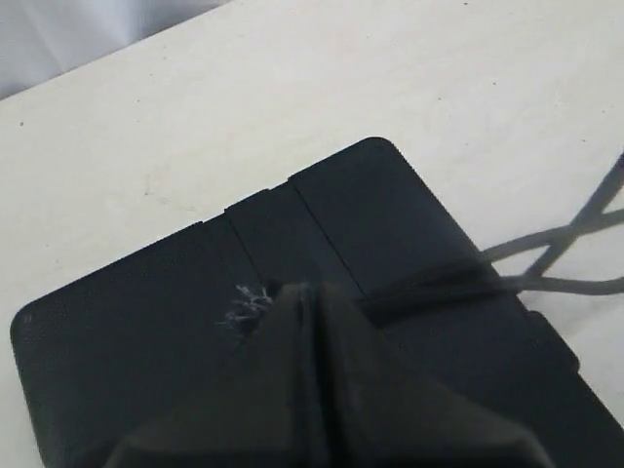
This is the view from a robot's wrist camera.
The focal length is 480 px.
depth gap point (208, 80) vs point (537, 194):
8.3 cm
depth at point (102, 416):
20.3 cm
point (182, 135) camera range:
37.4 cm
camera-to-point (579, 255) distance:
29.3 cm
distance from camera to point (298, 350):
8.3 cm
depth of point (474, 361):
21.0 cm
